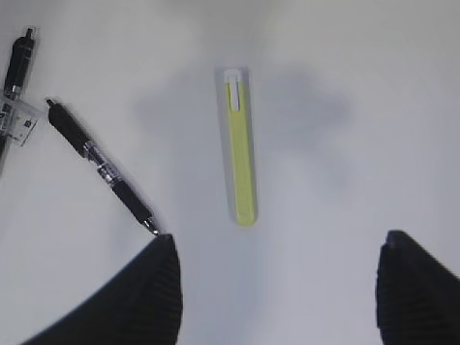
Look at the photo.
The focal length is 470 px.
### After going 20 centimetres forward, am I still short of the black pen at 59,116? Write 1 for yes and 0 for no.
1

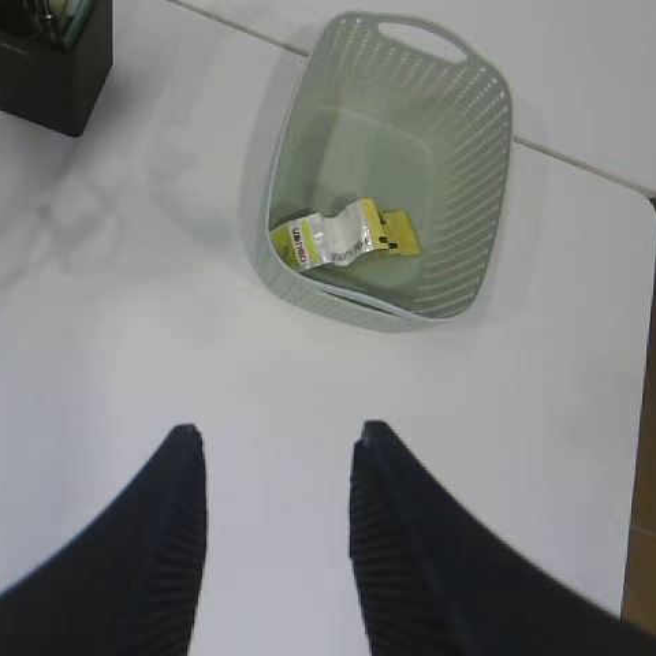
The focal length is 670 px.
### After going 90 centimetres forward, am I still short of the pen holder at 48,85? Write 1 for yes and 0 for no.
0

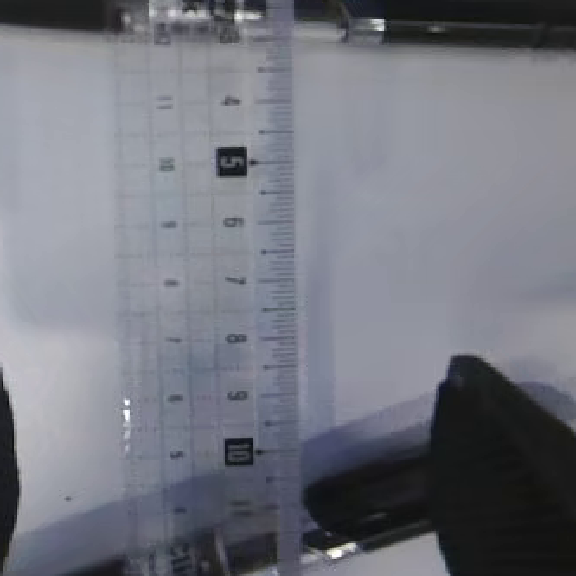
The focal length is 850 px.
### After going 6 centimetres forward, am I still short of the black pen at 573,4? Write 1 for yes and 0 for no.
0

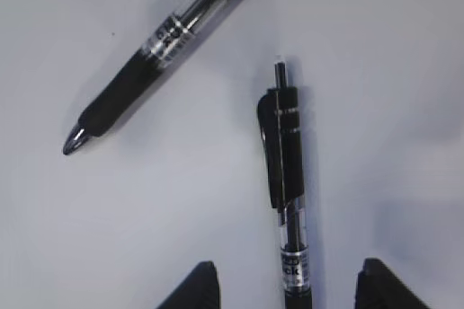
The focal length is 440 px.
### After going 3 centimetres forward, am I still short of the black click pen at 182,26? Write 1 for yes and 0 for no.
1

